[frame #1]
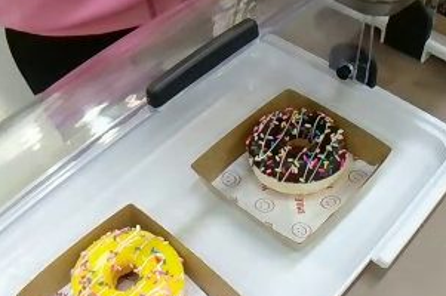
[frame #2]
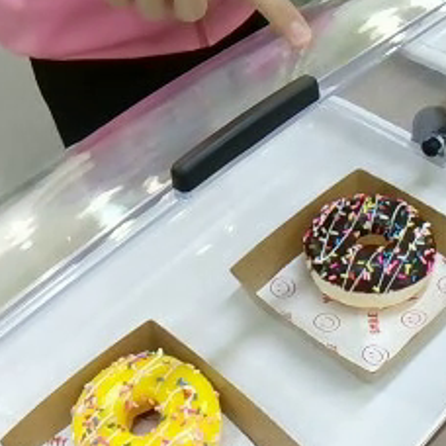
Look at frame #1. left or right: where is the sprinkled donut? right
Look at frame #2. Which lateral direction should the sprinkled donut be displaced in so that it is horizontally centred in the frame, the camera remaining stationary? left
